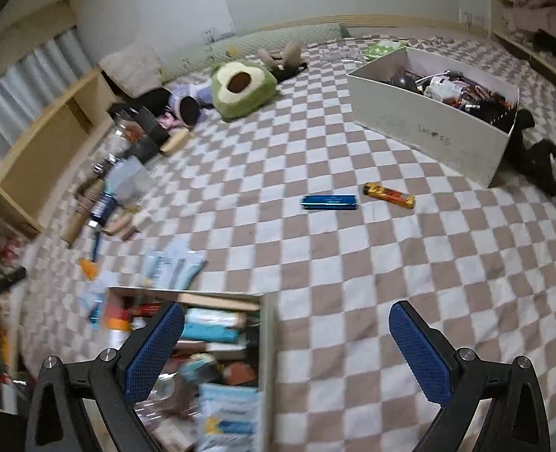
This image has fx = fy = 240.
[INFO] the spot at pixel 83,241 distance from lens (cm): 46.7
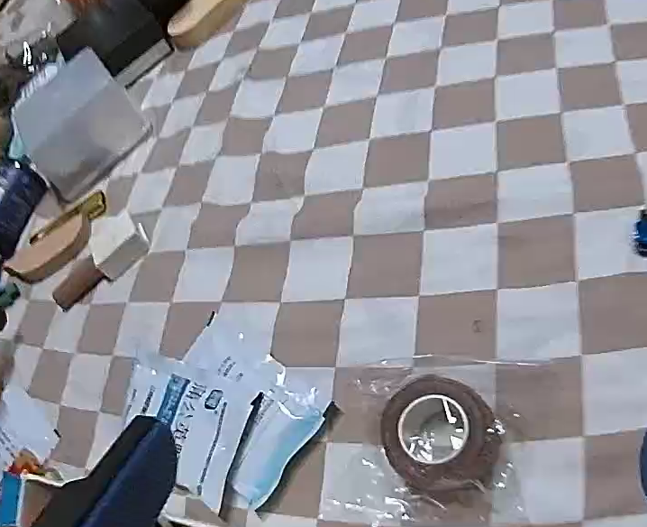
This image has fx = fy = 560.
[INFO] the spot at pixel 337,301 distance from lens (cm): 29.4
